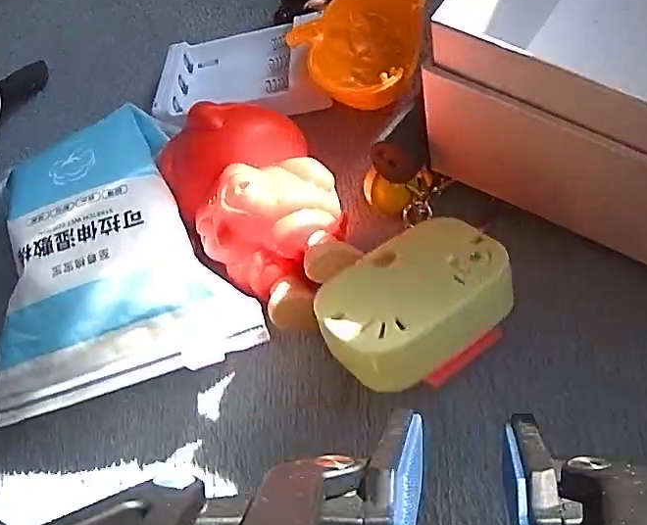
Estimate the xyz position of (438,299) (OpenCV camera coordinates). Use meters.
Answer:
(0.032, 0.010, 0.201)

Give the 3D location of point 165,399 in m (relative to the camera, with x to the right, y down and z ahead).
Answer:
(-0.054, 0.045, 0.240)

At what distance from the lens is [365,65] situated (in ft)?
0.909

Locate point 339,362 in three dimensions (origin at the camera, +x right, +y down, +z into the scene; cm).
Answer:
(0.5, 3.2, 23.1)

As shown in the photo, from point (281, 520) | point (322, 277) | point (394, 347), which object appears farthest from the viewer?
point (322, 277)

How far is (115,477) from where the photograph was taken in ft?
0.751

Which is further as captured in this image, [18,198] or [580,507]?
[18,198]

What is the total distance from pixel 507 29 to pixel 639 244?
0.088m

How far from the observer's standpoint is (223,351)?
227 millimetres

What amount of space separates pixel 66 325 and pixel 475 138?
0.142 metres

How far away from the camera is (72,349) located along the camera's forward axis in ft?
0.749

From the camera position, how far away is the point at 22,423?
0.250m

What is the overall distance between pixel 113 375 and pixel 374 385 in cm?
8.6

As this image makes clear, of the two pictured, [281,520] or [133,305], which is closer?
[281,520]

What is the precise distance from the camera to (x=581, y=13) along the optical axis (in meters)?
0.268

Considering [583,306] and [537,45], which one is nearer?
[583,306]

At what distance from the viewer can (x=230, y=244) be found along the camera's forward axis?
231 millimetres

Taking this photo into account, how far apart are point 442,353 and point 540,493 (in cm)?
11.1

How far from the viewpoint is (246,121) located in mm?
248

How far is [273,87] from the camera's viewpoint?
0.970ft

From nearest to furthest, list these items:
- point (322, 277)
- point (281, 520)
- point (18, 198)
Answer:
point (281, 520), point (322, 277), point (18, 198)

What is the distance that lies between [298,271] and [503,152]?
0.242ft

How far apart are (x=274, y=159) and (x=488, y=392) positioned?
0.334 ft
